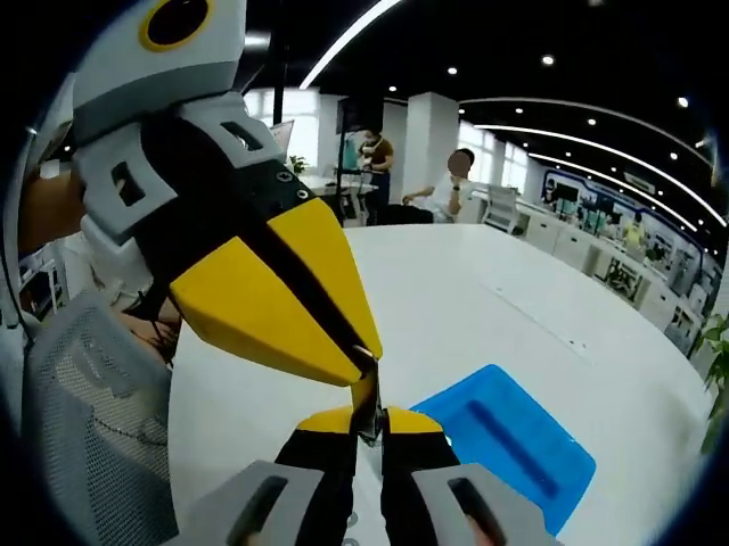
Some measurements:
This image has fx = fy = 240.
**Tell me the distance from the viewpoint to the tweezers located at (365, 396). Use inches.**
3.1 in

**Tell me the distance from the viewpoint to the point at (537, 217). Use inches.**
81.9 in

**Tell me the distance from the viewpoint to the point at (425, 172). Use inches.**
131.5 in

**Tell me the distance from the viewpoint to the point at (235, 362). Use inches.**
10.2 in

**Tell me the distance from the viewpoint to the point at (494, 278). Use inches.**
20.7 in

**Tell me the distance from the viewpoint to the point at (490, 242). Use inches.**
30.8 in

